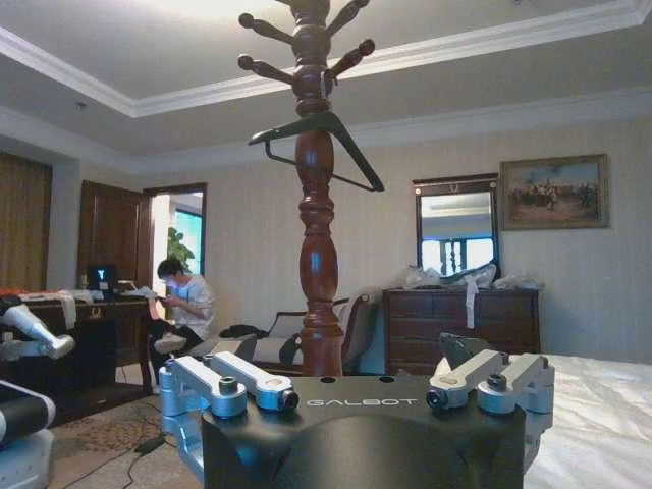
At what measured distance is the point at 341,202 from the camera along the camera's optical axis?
13.325 ft

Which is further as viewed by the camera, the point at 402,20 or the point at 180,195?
the point at 180,195

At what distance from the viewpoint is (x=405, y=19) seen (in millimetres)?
2602

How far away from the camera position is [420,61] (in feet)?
9.467

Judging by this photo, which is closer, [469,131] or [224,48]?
[224,48]

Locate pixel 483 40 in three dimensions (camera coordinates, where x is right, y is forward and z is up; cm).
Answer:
(106.6, 272.8, 143.5)

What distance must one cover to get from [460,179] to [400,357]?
1.666 meters

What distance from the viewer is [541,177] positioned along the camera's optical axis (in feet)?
11.316

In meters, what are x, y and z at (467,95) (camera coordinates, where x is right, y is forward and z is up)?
(1.178, 3.375, 1.306)

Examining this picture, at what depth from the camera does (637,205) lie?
320.2 centimetres

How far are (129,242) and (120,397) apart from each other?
2.153 m

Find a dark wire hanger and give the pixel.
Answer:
[327, 123]

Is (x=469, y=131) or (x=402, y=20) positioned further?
(x=469, y=131)

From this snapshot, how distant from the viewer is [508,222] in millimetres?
3508

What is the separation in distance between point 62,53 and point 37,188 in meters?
2.246

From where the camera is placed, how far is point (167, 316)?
3749 mm

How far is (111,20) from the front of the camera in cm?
261.7

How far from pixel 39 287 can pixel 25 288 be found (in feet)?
0.445
